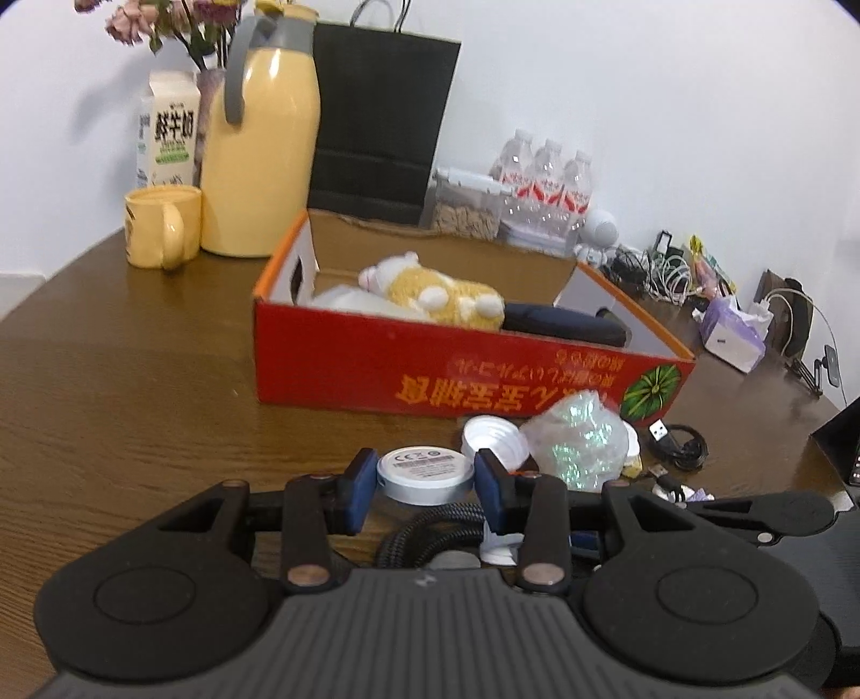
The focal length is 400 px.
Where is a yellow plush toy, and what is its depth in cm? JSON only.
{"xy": [449, 301], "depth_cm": 31.7}
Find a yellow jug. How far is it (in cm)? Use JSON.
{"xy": [264, 122], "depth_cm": 35.1}
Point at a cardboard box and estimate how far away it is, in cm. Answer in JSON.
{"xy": [317, 357], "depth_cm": 22.0}
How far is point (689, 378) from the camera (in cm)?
42.9
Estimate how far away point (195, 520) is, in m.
0.078
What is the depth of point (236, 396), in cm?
23.6
